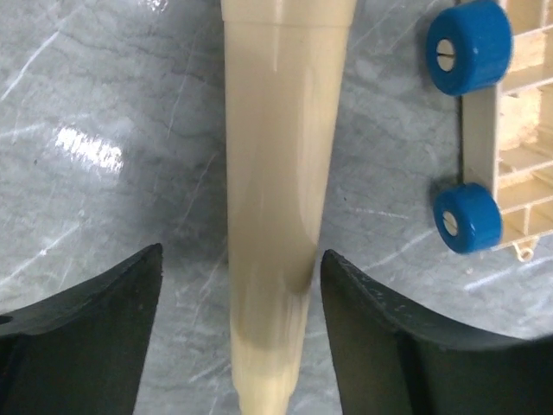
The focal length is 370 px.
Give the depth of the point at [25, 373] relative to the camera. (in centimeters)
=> 5.8
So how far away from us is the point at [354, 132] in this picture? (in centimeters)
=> 14.8
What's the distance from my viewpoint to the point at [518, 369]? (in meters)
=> 0.044
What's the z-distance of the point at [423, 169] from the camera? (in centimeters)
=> 16.0
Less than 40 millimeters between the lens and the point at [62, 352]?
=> no
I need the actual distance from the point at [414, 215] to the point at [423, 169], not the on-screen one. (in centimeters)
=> 2.2
